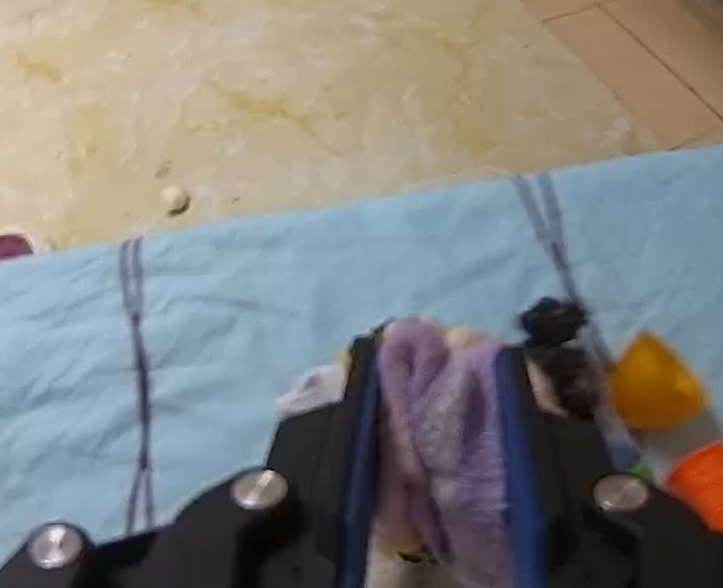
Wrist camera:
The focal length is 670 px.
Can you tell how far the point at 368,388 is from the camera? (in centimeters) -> 10.6 centimetres
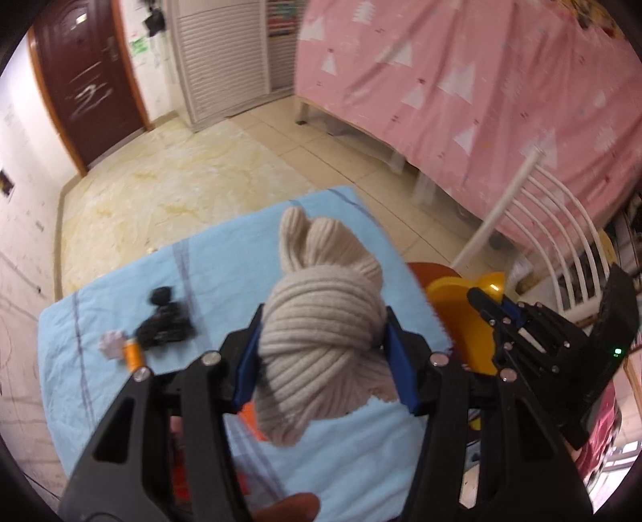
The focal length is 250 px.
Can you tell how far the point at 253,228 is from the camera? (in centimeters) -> 29.6 centimetres
